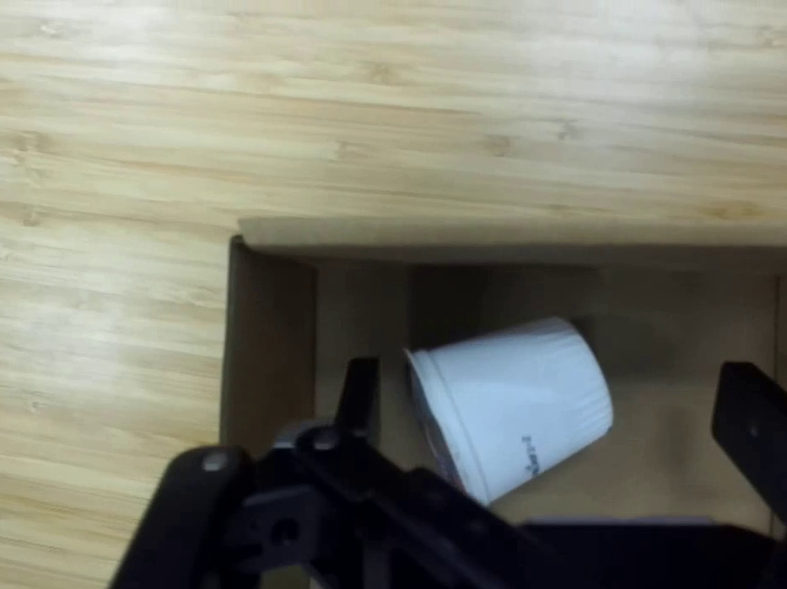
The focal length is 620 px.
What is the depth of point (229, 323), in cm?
14.4
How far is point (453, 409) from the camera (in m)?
0.158
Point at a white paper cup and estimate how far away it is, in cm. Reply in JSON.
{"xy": [513, 401], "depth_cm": 16.0}
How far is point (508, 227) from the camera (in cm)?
12.8
